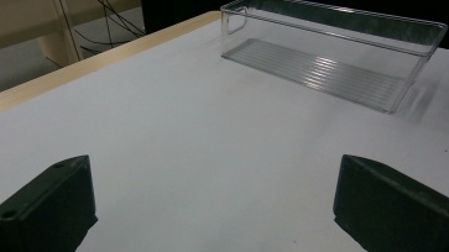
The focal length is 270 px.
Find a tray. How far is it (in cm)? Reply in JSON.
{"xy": [340, 15], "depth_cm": 36.2}
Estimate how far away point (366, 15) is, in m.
0.343
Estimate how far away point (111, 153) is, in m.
0.278
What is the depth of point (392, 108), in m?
0.313
